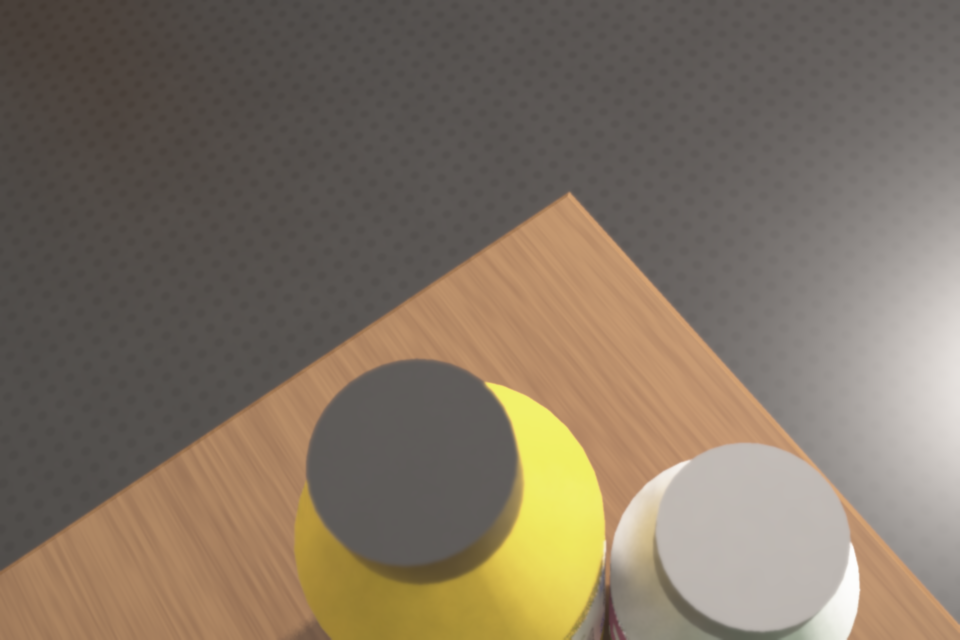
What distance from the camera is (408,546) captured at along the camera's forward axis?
0.143 metres

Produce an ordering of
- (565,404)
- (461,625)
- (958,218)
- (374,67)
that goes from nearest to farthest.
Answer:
(461,625)
(565,404)
(958,218)
(374,67)

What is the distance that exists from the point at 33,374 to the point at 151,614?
92.9cm

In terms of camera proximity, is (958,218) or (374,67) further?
(374,67)

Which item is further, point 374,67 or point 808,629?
point 374,67

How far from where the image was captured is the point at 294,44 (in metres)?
1.263

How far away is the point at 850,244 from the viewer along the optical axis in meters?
1.076

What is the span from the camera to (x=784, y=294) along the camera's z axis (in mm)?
1060

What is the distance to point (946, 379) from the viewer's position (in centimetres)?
100.6

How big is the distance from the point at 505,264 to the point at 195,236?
92.5cm

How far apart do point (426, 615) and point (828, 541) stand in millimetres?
64

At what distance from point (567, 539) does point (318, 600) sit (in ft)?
0.139

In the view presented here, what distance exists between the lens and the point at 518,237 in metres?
0.302

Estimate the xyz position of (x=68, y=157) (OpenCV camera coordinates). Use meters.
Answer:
(-0.474, -0.187, 1.228)

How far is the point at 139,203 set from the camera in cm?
119.0

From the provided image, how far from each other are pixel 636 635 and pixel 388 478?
67mm

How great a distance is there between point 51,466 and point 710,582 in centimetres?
101.9

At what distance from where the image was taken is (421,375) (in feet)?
0.504

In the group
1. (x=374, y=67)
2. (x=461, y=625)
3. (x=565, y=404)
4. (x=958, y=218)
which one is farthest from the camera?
(x=374, y=67)

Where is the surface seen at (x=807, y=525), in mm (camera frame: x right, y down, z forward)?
(52, 32, 168)

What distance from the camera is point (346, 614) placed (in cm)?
16.9

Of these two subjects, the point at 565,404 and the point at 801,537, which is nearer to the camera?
the point at 801,537

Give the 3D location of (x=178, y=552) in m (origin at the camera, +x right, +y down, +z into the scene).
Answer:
(-0.077, 0.060, 0.273)
